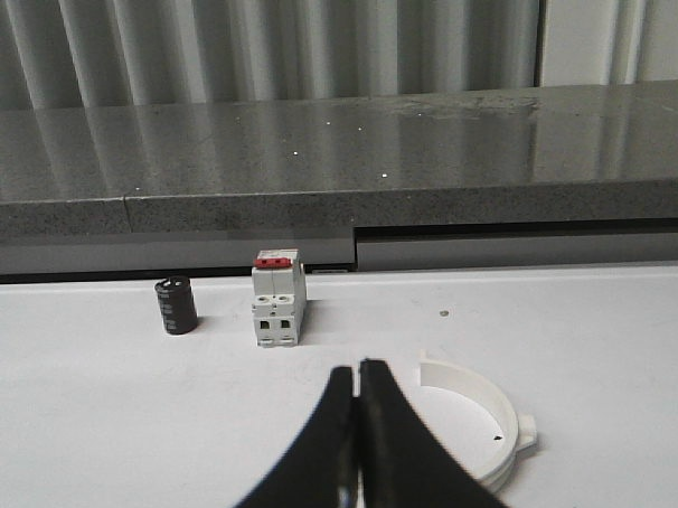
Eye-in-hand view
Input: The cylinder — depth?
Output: Depth: 49 cm.
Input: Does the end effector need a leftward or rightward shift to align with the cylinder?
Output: That's left.
